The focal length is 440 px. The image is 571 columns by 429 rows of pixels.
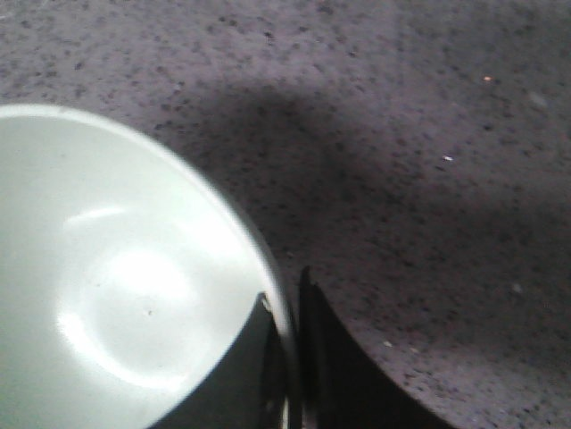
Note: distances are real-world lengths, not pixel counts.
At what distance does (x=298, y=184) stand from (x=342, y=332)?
0.333 feet

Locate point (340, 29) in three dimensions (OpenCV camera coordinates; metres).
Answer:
(0.023, -0.071, 0.179)

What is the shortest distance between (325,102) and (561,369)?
0.135 m

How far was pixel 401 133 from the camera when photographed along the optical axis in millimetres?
175

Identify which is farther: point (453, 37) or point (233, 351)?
point (453, 37)

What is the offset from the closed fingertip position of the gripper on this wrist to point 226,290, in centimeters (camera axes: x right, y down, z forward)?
(-2.0, -0.6, 1.9)

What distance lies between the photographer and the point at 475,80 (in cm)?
16.7

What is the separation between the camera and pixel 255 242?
0.094m

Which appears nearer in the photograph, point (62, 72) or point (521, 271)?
point (521, 271)

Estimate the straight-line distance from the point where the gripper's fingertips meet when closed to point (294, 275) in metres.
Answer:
0.070

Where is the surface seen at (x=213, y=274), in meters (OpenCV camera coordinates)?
(-0.021, 0.022, 0.137)

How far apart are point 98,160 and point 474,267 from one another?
138 millimetres

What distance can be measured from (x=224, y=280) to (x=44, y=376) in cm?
7.1

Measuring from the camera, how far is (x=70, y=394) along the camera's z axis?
14.7cm

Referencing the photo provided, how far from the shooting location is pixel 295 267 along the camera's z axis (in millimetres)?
187

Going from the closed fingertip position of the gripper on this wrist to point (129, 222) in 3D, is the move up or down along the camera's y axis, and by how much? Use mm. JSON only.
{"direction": "up", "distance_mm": 26}

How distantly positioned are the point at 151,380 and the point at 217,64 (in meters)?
0.129

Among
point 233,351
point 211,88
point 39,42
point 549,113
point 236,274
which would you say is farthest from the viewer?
point 39,42

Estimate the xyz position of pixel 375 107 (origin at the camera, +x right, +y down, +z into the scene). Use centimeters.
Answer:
(3.7, -3.9, 17.7)

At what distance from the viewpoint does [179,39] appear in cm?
19.7

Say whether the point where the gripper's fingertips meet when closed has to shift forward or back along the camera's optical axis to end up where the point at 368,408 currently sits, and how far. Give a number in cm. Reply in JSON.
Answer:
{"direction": "back", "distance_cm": 5.1}

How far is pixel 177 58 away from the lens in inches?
7.79

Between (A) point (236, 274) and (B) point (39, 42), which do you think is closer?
(A) point (236, 274)

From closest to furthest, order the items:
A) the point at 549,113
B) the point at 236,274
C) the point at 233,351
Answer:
the point at 233,351
the point at 236,274
the point at 549,113

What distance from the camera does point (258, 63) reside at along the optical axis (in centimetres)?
18.8

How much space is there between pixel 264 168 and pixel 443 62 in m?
0.082

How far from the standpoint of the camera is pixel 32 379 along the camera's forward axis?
0.146 meters
